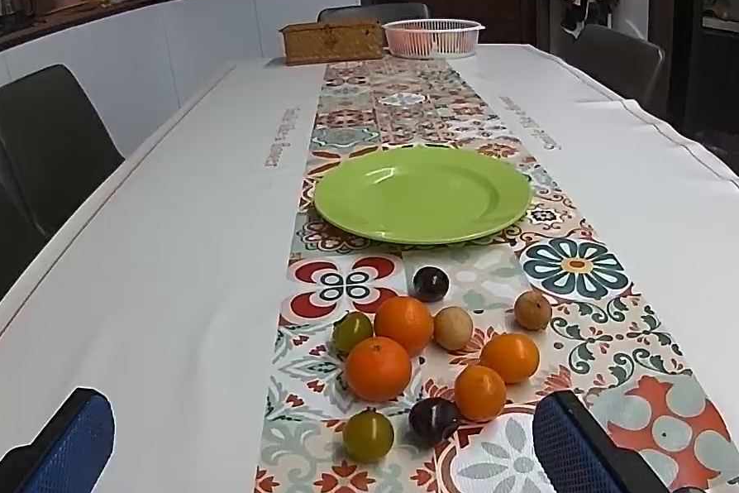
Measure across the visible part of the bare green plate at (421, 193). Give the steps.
Actual span ≈ 21.9 cm
Edges: (313, 195), (531, 195)
Span in pixels = 531 − 313 = 218 px
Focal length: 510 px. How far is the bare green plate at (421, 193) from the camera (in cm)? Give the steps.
Distance = focal length × actual span ÷ span in pixels = 510 × 21.9 ÷ 218 = 51.2 cm
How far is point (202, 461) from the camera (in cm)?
27.3
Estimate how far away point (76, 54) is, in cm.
136.2
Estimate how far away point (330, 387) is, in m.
0.316
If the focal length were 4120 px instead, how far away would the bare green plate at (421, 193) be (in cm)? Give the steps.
Distance = focal length × actual span ÷ span in pixels = 4120 × 21.9 ÷ 218 = 413.9 cm
